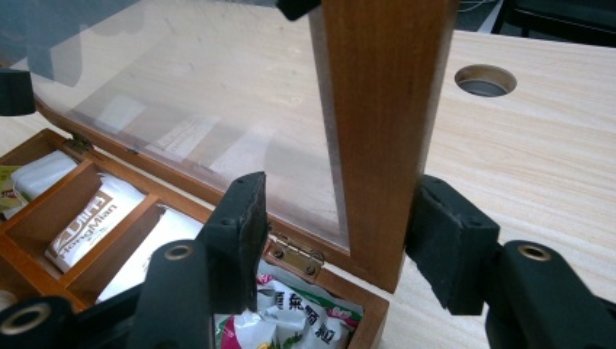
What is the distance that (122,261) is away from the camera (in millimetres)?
158

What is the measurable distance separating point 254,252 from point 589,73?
0.332 metres

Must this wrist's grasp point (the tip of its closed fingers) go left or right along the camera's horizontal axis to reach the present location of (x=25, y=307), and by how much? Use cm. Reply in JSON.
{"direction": "left", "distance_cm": 5.6}

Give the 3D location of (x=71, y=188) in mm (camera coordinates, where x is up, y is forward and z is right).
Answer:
(-9, 188, -141)

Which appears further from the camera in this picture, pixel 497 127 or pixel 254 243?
pixel 497 127

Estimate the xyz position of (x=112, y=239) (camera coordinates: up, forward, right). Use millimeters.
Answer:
(-32, 155, -96)

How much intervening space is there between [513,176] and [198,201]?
0.202 metres

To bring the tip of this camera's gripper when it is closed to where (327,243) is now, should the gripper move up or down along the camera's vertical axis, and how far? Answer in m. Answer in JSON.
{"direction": "down", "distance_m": 0.020}

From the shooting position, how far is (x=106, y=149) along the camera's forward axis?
0.198m

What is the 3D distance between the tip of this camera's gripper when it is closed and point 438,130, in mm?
169

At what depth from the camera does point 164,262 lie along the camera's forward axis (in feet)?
0.203

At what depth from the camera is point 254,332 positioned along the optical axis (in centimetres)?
12.4

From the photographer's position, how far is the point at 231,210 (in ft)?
0.252

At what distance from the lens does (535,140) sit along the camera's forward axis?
22.8 centimetres

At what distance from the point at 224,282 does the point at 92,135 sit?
18.1 cm

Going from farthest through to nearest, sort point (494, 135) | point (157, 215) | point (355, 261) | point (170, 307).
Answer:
point (494, 135)
point (157, 215)
point (355, 261)
point (170, 307)

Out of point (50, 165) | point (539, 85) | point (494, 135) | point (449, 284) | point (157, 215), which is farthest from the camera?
point (539, 85)

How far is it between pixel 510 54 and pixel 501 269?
31.0cm

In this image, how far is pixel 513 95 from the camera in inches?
10.30

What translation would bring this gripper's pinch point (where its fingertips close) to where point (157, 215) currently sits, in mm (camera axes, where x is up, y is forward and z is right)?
(-16, 57, -90)

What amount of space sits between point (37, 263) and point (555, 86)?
1.228ft

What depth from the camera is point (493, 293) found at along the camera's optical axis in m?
0.068

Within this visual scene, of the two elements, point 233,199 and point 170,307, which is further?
point 233,199

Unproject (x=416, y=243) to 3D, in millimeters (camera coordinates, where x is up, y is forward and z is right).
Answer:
(-19, 88, 30)

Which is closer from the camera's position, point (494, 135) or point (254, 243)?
point (254, 243)

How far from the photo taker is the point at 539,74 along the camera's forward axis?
27.5 cm
